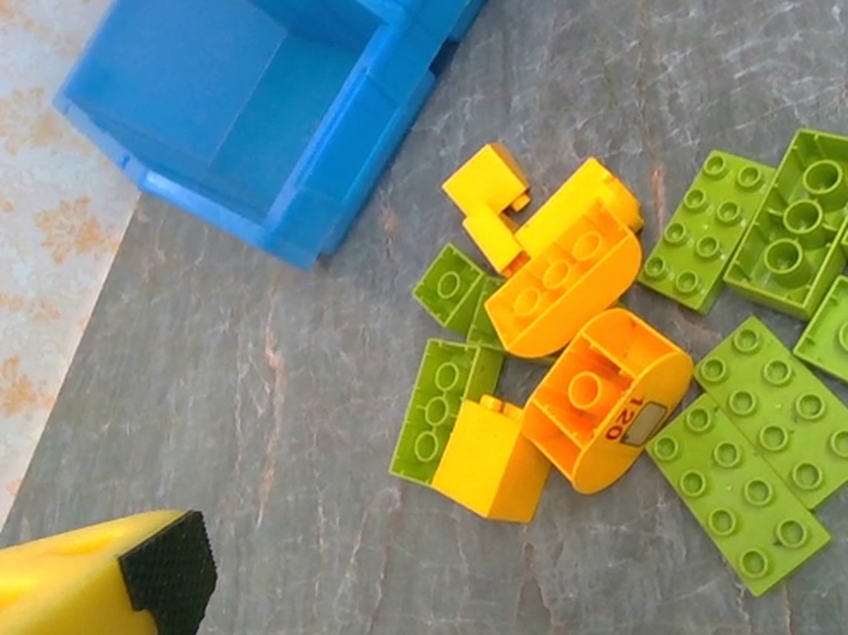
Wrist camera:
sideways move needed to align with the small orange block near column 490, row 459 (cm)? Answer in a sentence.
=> The lateral offset of the small orange block near column 490, row 459 from the gripper fingertips is 1.8 centimetres to the left.
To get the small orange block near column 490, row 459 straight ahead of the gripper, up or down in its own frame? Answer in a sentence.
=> In the gripper's frame, the vertical direction toward the small orange block near column 490, row 459 is down.
